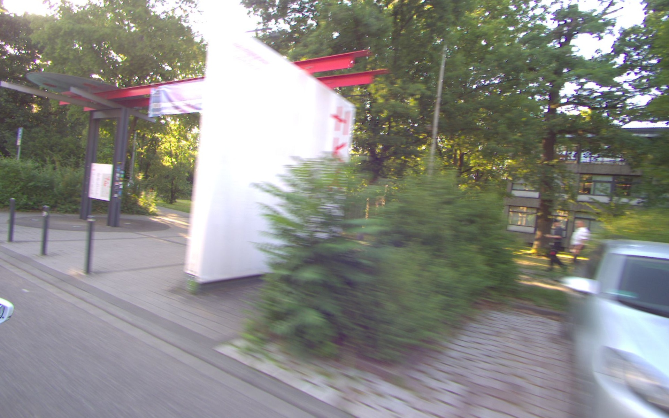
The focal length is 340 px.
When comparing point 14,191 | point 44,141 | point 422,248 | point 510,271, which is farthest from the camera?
point 44,141

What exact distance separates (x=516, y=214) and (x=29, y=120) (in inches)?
1709

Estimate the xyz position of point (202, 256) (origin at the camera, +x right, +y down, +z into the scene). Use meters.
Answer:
(-1.98, 0.55, 5.12)

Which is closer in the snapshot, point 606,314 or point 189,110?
point 606,314

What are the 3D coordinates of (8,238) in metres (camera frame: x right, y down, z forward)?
(-7.18, 0.43, 7.54)

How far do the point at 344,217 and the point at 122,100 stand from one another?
1216cm

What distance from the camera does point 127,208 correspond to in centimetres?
1651

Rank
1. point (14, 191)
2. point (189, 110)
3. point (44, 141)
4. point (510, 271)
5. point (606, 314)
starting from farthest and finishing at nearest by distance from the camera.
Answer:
point (44, 141) → point (14, 191) → point (189, 110) → point (510, 271) → point (606, 314)

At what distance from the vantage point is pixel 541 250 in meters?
19.3

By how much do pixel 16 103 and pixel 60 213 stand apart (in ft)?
55.1

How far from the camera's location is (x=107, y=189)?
11783mm

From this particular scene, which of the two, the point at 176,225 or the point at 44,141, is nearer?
the point at 176,225

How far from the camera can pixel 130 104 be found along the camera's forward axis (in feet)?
39.4

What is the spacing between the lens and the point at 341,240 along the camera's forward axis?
349 cm

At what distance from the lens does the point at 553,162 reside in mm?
19422

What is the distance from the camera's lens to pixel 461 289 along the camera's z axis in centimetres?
506

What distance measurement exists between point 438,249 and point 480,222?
1.96 m

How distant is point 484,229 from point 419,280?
11.1 ft

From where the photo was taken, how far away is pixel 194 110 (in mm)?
8729

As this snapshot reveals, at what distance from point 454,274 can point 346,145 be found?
4.11 m

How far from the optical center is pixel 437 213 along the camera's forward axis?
20.6ft

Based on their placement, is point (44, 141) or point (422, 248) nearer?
point (422, 248)

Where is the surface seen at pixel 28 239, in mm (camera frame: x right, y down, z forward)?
(-7154, 483, 7993)
